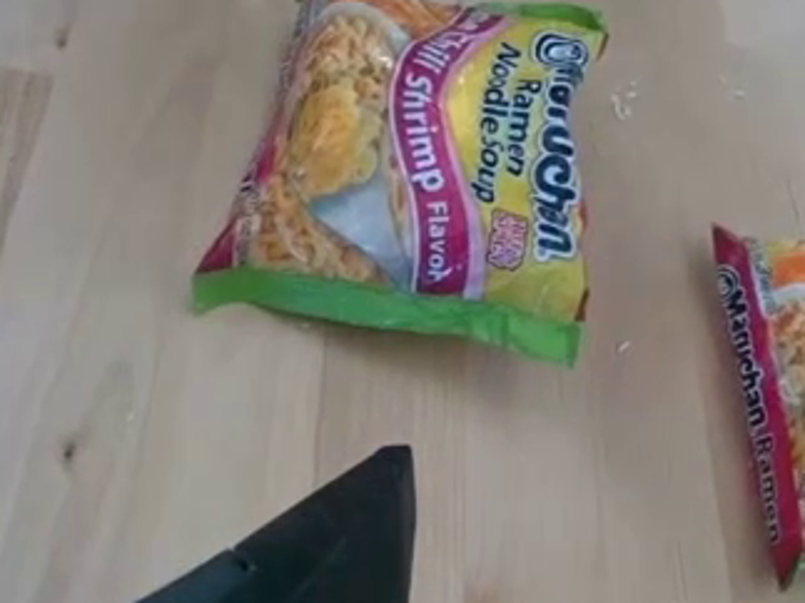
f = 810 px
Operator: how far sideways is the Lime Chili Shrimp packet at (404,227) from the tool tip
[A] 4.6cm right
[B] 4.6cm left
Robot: [B]
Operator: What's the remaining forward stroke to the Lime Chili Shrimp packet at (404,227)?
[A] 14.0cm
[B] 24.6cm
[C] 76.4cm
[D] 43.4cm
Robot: [A]
